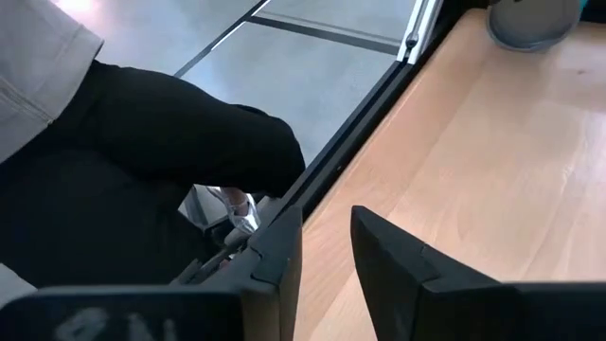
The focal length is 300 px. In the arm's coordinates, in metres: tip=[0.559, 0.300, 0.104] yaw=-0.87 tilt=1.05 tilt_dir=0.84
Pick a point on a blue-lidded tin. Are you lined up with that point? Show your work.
Blue-lidded tin: at (528, 24)
Going straight down, the gripper lands at: (359, 300)
Error right in the picture ~ 0.178 m
Error up in the picture ~ 0.214 m
Picture right, in the arm's axes = (cos(yaw), sin(yaw)) = (cos(-0.87), sin(-0.87)) = (0.645, -0.764)
Picture up, in the arm's axes = (-sin(yaw), cos(yaw)) = (0.764, 0.645)
Move = error right * picture right + error up * picture up = 0.178 * (0.645, -0.764) + 0.214 * (0.764, 0.645) = (0.278, 0.002) m
New position = tip + move = (0.559, 0.300) + (0.278, 0.002) = (0.837, 0.302) m
Distance to move = sqrt(0.278**2 + 0.002**2) = 0.278 m
Lined up (within 0.02 m)? 0.278 >= 0.02, so no
